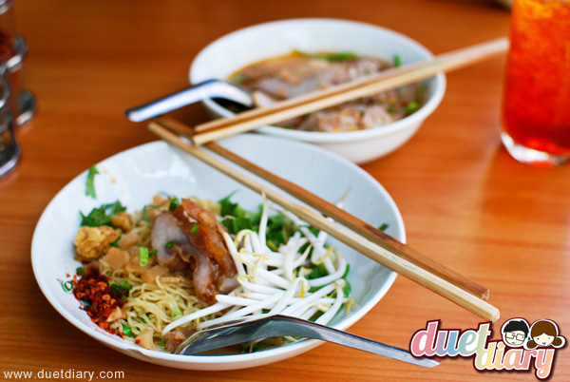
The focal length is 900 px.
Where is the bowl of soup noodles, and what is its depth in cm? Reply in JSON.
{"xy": [325, 68], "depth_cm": 64.9}
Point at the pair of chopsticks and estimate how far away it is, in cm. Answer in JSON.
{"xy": [342, 234], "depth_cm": 45.2}
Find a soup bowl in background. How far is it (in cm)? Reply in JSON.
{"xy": [317, 42], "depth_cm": 70.3}
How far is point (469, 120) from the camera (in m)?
0.643
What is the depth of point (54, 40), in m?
0.755
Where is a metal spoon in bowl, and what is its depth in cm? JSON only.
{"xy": [288, 330], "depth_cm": 40.2}
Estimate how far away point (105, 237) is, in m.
0.476
